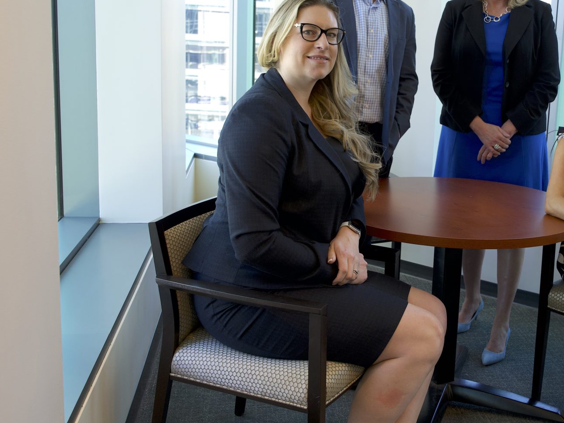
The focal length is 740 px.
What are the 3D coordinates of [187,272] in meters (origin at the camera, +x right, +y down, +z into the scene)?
(-0.27, 0.18, 2.25)

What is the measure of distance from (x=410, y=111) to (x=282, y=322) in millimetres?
1513

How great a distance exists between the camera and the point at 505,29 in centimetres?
314

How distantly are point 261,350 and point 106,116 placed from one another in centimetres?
167

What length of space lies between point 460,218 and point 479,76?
3.70ft

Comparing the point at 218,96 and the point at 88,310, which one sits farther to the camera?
the point at 218,96

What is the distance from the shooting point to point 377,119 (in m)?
3.12

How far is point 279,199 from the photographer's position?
208cm

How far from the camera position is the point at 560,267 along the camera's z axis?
2711 millimetres

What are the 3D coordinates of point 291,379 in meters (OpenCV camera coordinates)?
(0.03, 0.45, 2.02)

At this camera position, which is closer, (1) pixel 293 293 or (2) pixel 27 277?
(2) pixel 27 277

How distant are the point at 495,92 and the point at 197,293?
1811 mm

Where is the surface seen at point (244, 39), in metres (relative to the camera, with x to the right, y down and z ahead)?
(-0.28, -1.32, 5.70)

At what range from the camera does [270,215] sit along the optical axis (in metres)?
2.01

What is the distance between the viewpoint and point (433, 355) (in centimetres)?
211

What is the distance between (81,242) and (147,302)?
363mm

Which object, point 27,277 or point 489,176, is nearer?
point 27,277

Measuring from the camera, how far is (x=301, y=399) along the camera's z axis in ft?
6.59

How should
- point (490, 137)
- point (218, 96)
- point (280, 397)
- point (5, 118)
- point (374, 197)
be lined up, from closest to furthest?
point (5, 118)
point (280, 397)
point (374, 197)
point (490, 137)
point (218, 96)

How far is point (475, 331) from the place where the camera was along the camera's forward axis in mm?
3650

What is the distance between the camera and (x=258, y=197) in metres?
1.99

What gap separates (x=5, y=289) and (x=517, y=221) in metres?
1.57

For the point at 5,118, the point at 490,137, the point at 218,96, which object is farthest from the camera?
the point at 218,96
